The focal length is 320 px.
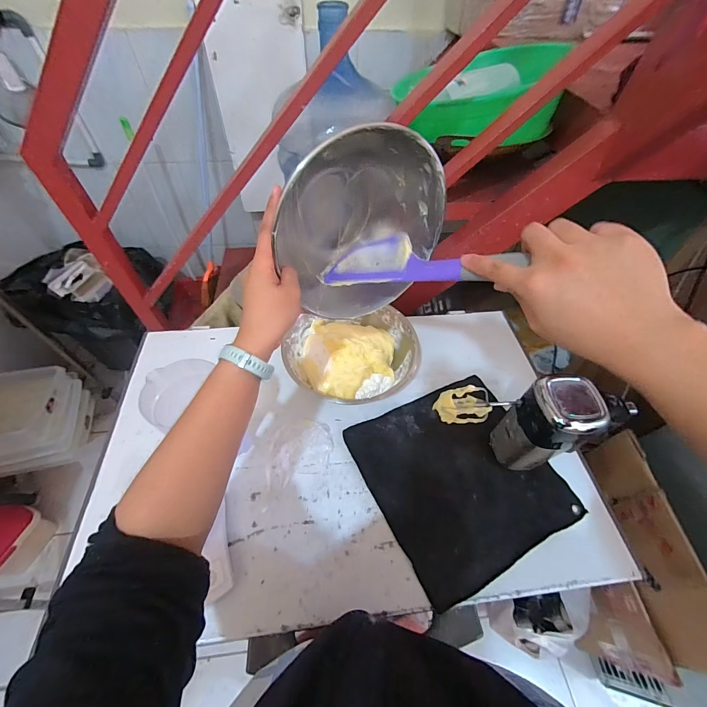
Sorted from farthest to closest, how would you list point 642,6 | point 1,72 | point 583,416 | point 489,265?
point 1,72 > point 642,6 > point 583,416 > point 489,265

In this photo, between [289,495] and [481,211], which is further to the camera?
[481,211]

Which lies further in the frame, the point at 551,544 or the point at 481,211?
the point at 481,211

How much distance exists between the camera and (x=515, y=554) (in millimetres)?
466

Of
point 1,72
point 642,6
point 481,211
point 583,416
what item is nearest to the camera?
point 583,416

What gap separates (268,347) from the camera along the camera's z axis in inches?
12.85

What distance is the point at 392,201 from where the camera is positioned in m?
0.437

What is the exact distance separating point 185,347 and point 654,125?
933 mm

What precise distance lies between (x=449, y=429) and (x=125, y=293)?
0.767 m

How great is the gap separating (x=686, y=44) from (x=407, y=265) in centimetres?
58.5

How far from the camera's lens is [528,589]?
44.7 cm

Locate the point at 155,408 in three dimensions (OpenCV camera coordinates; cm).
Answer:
(-27.6, 7.7, 44.9)

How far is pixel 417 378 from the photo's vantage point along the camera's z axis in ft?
2.125

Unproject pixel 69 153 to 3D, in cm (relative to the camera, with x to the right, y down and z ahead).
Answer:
(-102.0, -71.9, 115.4)

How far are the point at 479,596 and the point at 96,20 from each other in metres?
0.907

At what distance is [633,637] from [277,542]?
88.2 cm

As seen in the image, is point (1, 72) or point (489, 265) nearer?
point (489, 265)

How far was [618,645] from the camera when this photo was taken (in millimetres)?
794

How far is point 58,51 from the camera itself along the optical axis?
415 millimetres

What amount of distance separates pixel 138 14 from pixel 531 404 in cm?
155.1

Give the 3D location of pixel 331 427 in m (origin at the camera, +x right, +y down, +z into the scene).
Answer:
(-0.039, 0.134, 0.579)

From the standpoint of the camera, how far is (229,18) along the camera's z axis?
0.992m

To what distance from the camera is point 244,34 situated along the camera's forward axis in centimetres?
103.2
